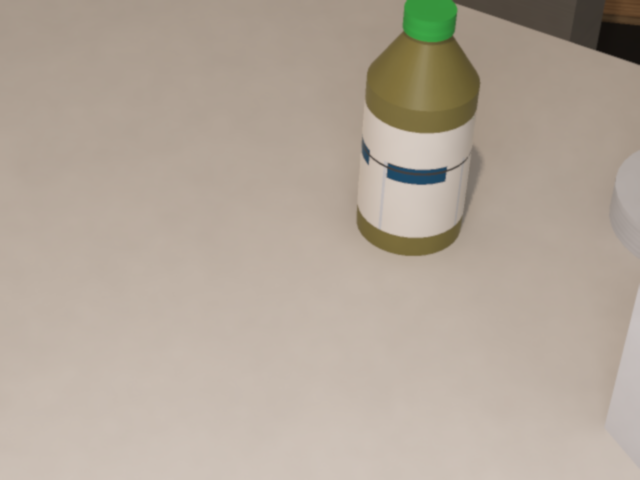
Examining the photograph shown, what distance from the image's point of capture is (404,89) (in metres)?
0.82

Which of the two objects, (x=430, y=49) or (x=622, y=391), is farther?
(x=430, y=49)

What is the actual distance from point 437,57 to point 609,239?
0.592 feet

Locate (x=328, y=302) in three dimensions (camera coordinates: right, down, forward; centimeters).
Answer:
(0.5, 3.7, 85.9)

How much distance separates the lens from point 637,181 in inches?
36.25

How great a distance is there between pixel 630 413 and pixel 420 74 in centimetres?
22.0

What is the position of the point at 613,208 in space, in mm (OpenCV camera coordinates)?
(185, -20, 919)

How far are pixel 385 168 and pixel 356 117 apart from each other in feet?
0.50

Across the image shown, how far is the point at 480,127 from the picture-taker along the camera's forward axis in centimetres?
100.0

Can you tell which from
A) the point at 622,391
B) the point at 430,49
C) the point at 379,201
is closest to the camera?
the point at 622,391

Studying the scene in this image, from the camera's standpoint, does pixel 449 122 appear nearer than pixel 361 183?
Yes

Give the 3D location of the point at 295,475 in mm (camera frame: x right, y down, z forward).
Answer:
(-13, 122, 757)

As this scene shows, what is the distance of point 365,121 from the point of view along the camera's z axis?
0.86m

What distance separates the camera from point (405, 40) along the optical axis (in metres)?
0.82

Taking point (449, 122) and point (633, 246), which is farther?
point (633, 246)

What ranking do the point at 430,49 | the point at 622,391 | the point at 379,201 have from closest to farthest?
the point at 622,391
the point at 430,49
the point at 379,201

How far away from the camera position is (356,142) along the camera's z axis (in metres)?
0.98

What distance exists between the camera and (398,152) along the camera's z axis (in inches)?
33.28

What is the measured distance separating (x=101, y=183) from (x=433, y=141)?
22.9cm

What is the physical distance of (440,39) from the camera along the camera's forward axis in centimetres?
81.5

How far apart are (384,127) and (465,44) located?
0.856ft

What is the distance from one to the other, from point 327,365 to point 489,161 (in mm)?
223

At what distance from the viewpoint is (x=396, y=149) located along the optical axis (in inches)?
33.26
